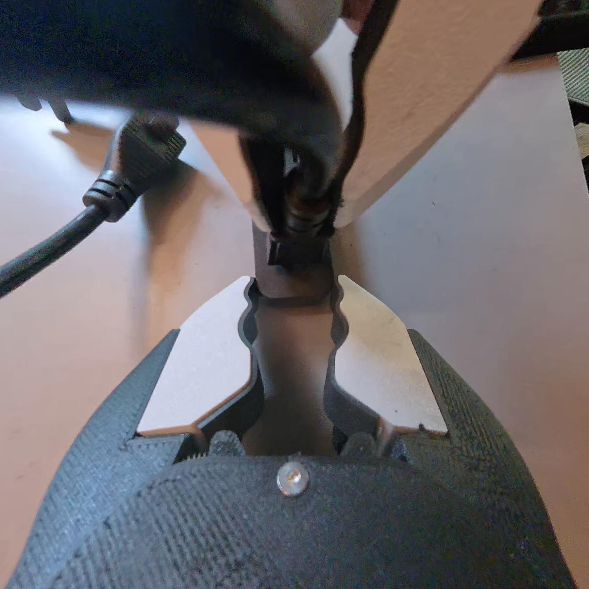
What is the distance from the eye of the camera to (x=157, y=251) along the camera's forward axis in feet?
0.495

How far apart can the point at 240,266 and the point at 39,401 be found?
0.388 ft

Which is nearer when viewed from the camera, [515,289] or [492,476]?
[492,476]

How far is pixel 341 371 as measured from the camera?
0.251ft

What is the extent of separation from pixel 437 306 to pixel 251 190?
0.130 metres

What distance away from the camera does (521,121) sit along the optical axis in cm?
19.0

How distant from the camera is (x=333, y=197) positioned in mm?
74

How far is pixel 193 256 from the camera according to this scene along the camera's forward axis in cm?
15.1

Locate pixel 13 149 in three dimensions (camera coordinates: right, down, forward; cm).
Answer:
(-17.0, -8.8, 16.1)

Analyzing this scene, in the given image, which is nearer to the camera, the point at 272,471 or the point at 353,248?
the point at 272,471

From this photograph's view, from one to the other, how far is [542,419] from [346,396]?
0.472 ft

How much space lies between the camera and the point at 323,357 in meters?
0.142

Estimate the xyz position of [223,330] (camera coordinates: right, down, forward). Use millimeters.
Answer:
(-25, 12, 91)

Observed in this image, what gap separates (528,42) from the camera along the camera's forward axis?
19.6 cm

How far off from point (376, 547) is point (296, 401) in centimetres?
9.6

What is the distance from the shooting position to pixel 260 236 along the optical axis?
0.134 meters

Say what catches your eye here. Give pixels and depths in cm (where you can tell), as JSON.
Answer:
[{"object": "pale tabletop", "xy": [456, 256], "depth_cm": 16.1}, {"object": "black mesh chair", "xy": [578, 22]}, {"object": "dark grey rectangular power strip", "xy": [291, 283], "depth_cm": 12.6}]

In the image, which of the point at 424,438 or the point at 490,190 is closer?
the point at 424,438
